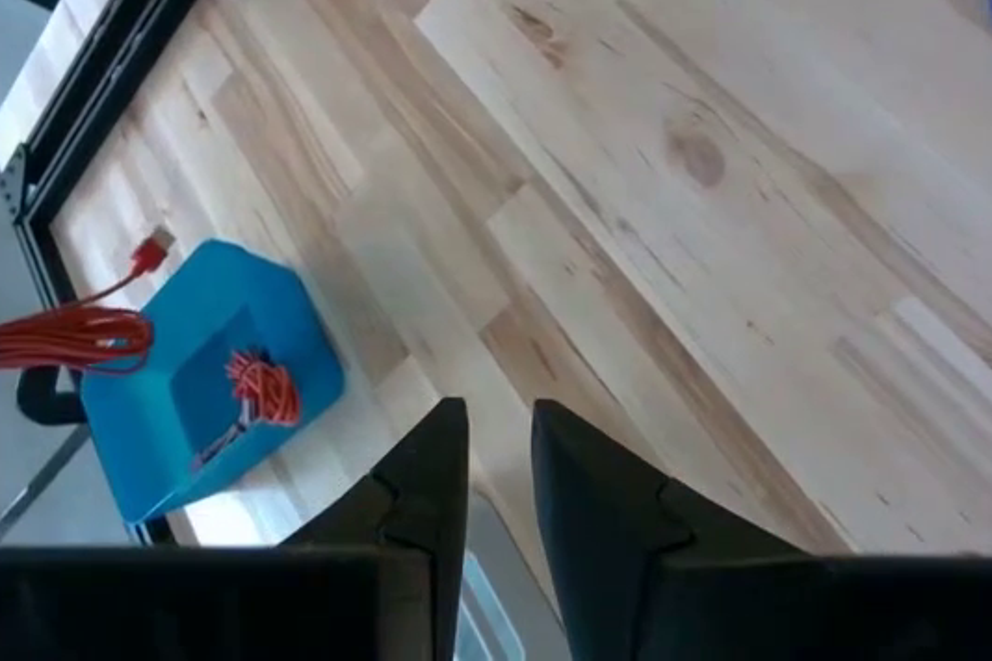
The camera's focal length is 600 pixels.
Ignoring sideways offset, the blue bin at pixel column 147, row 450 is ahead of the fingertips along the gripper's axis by 30.7 centimetres.
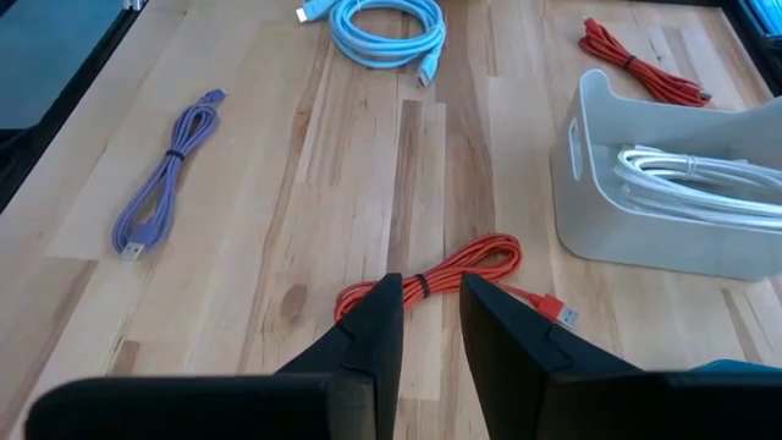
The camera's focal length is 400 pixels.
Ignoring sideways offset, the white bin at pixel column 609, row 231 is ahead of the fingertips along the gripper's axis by 16.0 centimetres.
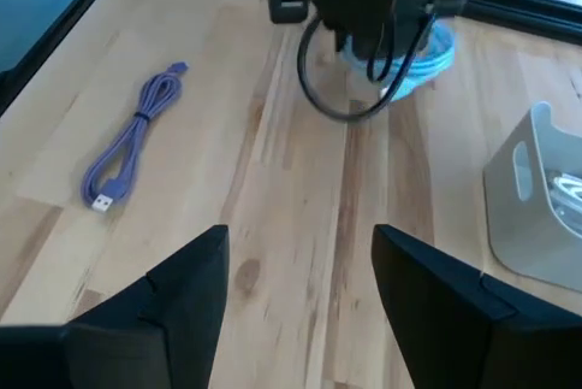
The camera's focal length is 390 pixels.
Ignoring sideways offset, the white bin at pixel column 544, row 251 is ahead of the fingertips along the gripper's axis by 16.0 centimetres.
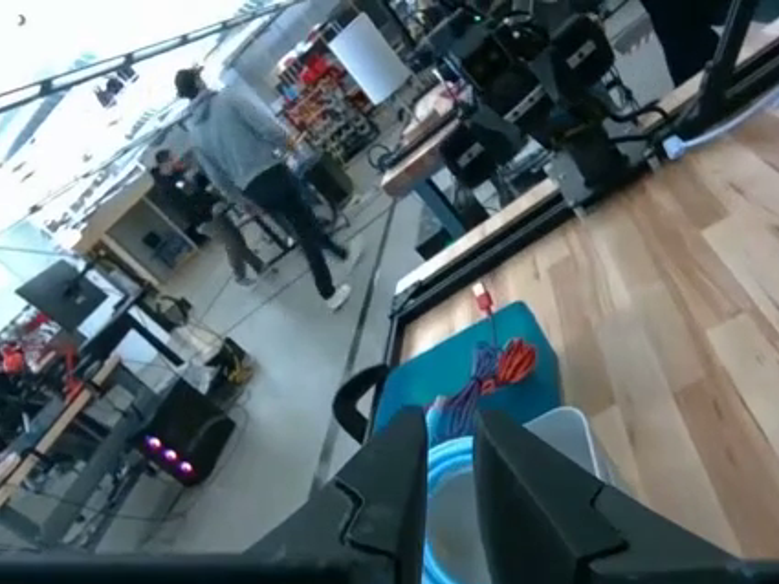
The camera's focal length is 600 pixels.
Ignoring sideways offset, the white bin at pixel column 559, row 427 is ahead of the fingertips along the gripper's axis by 28.2 centimetres.
